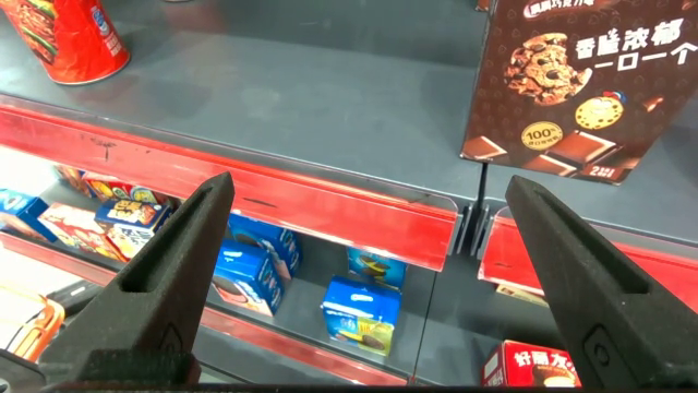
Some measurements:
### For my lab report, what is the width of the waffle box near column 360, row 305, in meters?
Around 0.095 m, I'd say.

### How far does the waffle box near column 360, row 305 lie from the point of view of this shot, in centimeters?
Approximately 45.0 cm.

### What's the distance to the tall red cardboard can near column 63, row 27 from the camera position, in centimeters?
Roughly 26.7 cm.

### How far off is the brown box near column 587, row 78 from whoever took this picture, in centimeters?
I'd estimate 15.9 cm.

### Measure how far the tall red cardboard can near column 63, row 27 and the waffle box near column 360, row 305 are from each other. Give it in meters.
Best guess: 0.396 m.

